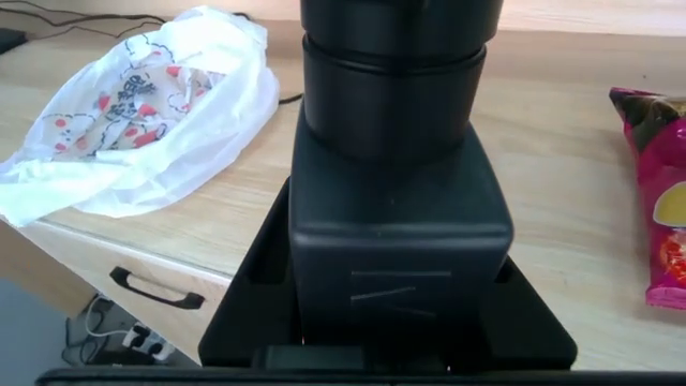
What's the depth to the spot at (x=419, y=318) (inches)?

Roughly 2.8 inches from the viewpoint.

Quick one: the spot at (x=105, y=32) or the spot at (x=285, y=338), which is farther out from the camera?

Farther: the spot at (x=105, y=32)

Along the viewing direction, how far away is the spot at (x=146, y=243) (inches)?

Around 12.3 inches.

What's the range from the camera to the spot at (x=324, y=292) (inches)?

It's about 2.6 inches away.

